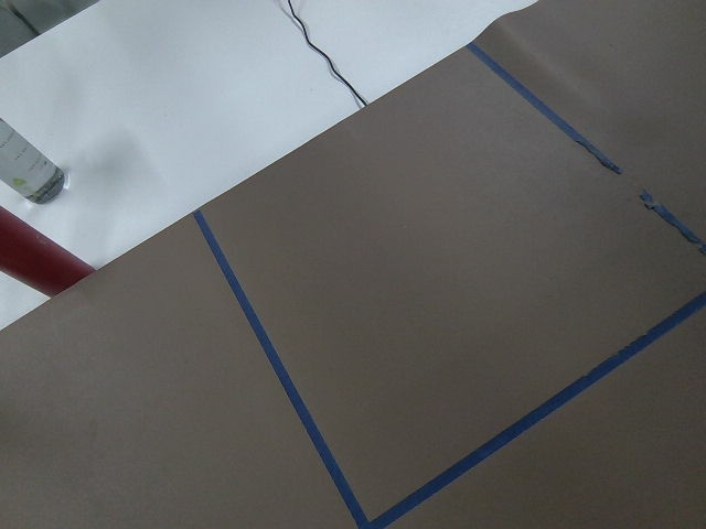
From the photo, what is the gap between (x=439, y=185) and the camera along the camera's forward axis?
0.571 meters

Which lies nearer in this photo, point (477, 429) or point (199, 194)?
point (477, 429)

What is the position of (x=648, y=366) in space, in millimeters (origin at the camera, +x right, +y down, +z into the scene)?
(258, 87, 449)

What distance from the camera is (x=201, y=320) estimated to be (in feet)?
1.822

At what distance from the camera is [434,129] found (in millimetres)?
606

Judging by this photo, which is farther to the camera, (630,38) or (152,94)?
(152,94)

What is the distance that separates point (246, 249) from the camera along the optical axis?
23.01 inches

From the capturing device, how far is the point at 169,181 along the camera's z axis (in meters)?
0.794

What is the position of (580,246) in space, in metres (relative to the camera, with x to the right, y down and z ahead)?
(0.225, -0.021, 0.509)

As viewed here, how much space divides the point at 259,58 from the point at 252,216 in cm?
40.1

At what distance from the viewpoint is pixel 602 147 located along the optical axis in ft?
1.809

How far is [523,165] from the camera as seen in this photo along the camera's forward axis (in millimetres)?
561

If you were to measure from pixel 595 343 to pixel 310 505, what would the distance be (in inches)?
11.59

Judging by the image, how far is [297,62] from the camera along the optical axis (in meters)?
0.850

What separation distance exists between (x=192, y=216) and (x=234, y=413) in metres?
0.247

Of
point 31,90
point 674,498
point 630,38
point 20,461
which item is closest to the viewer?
point 674,498

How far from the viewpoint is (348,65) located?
0.824 metres

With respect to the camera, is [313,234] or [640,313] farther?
[313,234]

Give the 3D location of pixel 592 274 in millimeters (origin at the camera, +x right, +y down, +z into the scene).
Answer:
(230, 7, 494)

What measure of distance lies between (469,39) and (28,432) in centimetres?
78.7

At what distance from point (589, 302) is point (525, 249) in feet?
0.259

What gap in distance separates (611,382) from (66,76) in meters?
1.021

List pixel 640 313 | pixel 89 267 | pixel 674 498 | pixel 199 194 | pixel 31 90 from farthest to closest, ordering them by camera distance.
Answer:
pixel 31 90 → pixel 199 194 → pixel 89 267 → pixel 640 313 → pixel 674 498
